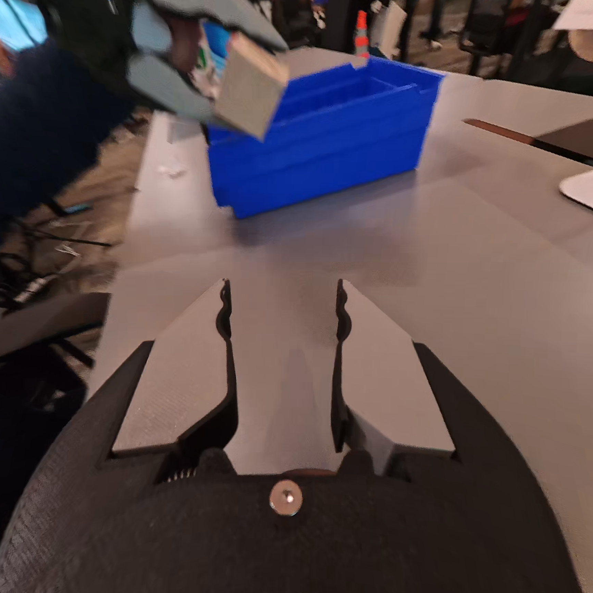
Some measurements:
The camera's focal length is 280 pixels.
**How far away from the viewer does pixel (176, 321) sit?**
10 centimetres

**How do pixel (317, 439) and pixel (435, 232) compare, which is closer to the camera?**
pixel (317, 439)

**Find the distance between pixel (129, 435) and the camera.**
6 centimetres

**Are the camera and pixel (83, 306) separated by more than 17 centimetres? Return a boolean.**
true

